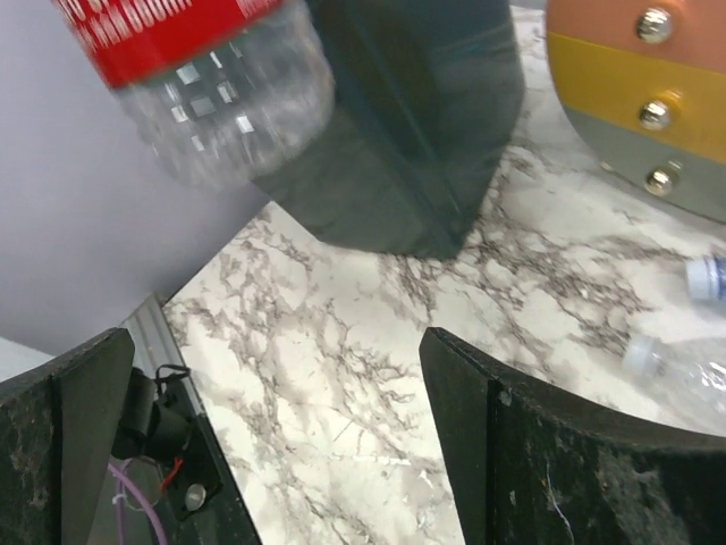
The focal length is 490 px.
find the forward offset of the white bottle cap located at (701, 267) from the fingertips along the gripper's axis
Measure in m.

The axial distance from the jaws to the white bottle cap located at (701, 267) is 0.155 m.

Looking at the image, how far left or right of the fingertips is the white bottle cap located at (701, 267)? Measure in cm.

The left/right displacement of the white bottle cap located at (701, 267) relative to the tool tip is 31.5 cm to the right.

